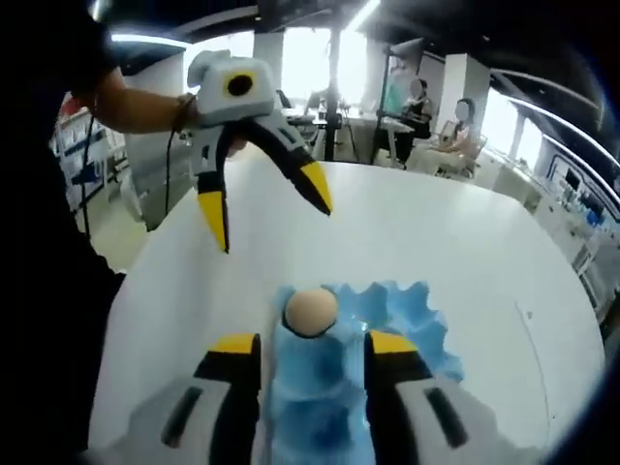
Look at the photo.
Of pixel (311, 218) and the egg located at (310, 312), the lower depth value goes to the egg located at (310, 312).
Of pixel (333, 389) and pixel (262, 208), the lower depth value goes to pixel (333, 389).
Of pixel (437, 227) and pixel (463, 270), the lower depth value goes to pixel (463, 270).
The distance of the egg located at (310, 312) from pixel (311, 218) is about 7.3 inches.
Going straight from pixel (262, 208) to pixel (333, 389) covers 11.0 inches.
